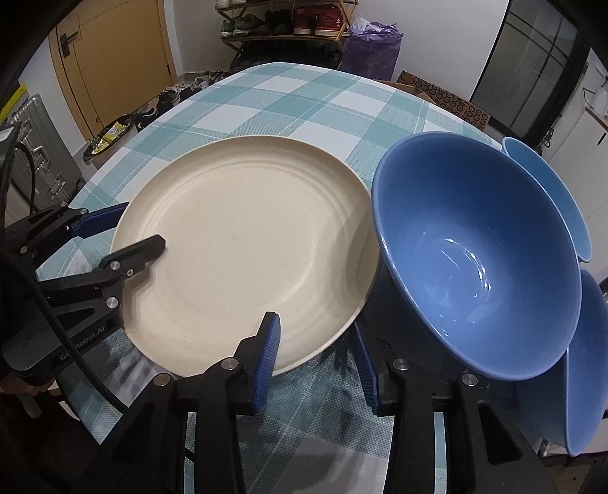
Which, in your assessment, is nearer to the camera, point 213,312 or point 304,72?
point 213,312

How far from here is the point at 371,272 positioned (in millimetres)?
132

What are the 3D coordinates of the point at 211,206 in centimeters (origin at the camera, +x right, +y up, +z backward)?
(-8.4, 4.6, -17.3)

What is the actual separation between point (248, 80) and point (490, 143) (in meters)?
0.495

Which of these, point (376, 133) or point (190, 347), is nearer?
point (190, 347)

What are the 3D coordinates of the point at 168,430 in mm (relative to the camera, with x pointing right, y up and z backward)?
(-42, -49, -44)

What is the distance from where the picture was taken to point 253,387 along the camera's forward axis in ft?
0.222

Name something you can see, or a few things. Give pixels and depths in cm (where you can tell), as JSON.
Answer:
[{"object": "suitcase", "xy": [41, 152]}, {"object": "large cream plate", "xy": [243, 258], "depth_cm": 15.8}, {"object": "blue bowl", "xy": [474, 266], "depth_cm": 16.8}]

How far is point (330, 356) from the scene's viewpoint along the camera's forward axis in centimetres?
14.9

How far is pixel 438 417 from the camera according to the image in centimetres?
12.9

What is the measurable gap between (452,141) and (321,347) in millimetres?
173

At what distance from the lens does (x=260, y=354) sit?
3.28 inches

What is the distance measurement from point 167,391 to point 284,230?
133mm

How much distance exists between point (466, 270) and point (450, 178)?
78mm

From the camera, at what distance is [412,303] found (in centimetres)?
8.4

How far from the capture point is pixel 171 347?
0.117 m

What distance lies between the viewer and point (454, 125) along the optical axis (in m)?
0.324

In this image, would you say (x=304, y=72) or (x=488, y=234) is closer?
(x=488, y=234)
